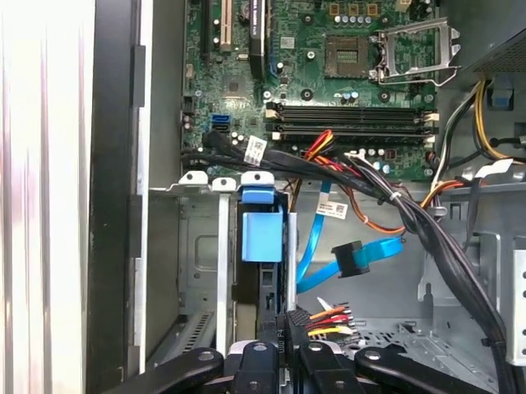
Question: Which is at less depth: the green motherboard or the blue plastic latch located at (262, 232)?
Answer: the blue plastic latch

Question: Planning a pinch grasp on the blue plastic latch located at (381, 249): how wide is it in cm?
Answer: 1.2 cm

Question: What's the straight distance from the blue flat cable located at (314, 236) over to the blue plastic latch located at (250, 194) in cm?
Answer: 11.8 cm

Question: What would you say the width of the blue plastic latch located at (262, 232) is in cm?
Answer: 2.2 cm

